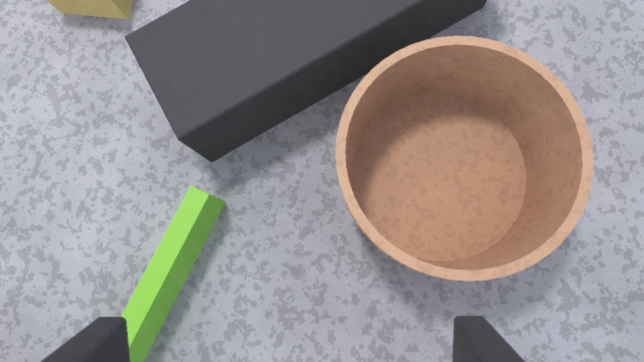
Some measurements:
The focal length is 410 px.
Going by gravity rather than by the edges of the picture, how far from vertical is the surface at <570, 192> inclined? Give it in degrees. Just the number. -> 1
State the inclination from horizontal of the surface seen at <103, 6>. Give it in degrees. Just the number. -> 90
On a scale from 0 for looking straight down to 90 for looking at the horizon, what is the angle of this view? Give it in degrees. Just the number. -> 11
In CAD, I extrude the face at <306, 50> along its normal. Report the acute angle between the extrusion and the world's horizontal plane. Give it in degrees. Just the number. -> 90
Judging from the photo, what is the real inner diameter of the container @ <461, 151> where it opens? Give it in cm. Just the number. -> 9
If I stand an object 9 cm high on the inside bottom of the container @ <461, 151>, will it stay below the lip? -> no
